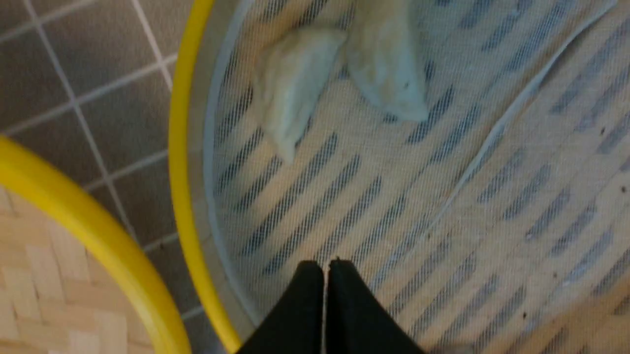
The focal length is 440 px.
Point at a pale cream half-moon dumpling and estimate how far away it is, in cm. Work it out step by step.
Pixel: (294, 65)
Edges: (265, 134), (311, 27)
Size in pixels = √((311 − 265)² + (134 − 27)²) = 116 px
Actual size ≈ 5.0 cm
Depth = focal length × actual size ÷ size in pixels = 440 × 5.0 ÷ 116 = 19.0 cm
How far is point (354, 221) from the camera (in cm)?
20.4
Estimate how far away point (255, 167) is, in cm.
20.0
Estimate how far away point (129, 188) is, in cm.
22.0
